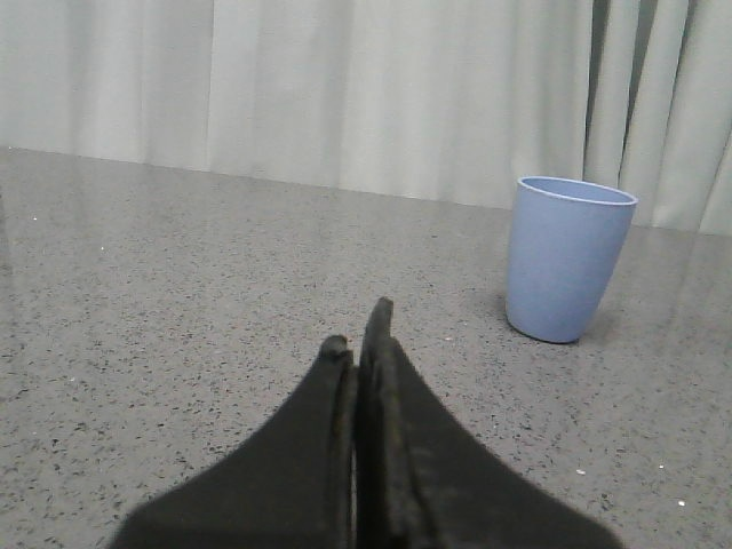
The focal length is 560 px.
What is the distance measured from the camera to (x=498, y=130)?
0.767 metres

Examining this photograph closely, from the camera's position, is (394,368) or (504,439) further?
(504,439)

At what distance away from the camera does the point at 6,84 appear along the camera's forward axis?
29.83 inches

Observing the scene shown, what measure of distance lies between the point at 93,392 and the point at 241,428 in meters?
0.079

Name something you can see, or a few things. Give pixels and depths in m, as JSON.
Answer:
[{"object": "blue cup", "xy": [567, 259], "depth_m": 0.365}]

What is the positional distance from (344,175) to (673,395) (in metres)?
0.533

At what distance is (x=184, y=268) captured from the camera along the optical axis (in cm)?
44.9

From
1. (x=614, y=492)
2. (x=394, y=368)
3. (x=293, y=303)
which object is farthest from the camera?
(x=293, y=303)

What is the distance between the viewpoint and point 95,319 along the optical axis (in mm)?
352

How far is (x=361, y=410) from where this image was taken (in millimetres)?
108

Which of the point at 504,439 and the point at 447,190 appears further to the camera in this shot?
the point at 447,190

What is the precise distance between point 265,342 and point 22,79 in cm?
63.6

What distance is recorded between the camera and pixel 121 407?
27.0 centimetres

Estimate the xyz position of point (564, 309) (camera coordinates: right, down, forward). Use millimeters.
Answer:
(134, 41, 382)

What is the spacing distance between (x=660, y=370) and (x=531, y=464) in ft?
0.538

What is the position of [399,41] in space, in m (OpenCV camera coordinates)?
(0.043, -0.270, 0.732)

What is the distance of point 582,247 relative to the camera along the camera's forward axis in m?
0.360

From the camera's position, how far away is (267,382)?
306 millimetres
